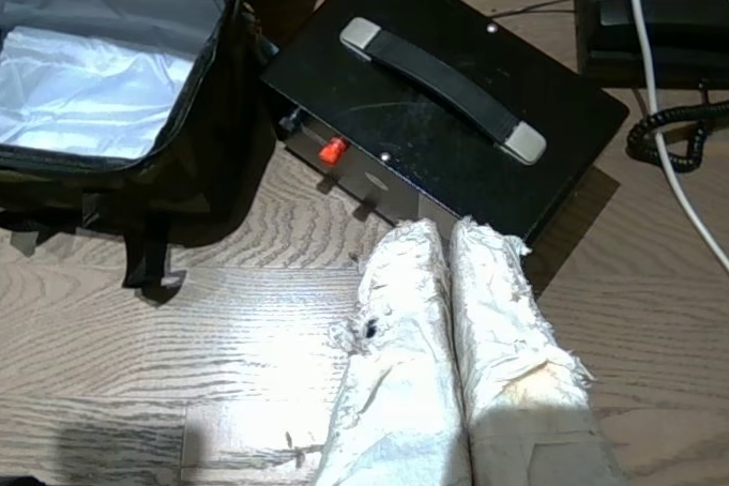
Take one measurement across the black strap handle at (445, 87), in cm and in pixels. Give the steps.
True size ≈ 20.1 cm
Edge pixels: (349, 23), (543, 152)
Size in the image = √((543 - 349)² + (152 - 23)²) = 233 px
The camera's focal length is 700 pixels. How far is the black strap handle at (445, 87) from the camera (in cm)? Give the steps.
Distance from the camera = focal length · true size / size in the image = 700 · 20.1 / 233 = 60.4 cm
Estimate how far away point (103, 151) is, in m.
0.721
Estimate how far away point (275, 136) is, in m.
0.732
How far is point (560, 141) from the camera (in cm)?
57.1
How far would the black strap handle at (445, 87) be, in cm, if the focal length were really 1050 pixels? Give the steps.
Distance from the camera = focal length · true size / size in the image = 1050 · 20.1 / 233 = 90.6 cm
